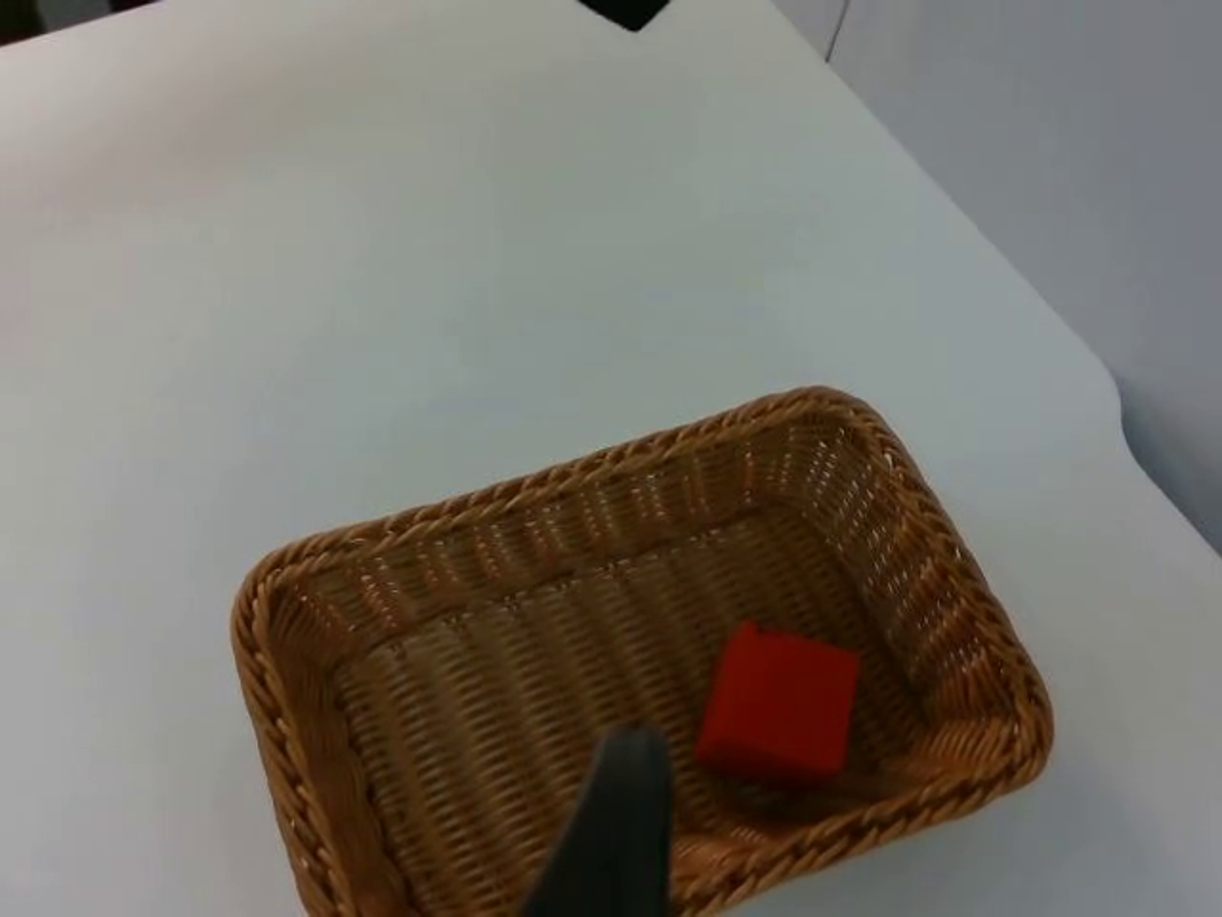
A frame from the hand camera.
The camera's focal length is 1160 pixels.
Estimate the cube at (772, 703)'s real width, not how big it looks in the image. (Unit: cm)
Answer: 5 centimeters wide.
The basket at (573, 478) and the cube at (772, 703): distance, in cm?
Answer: Just about 12 centimeters.
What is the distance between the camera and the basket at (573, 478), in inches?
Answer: 19 inches.
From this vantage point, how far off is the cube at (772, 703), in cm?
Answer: That's 45 centimeters.
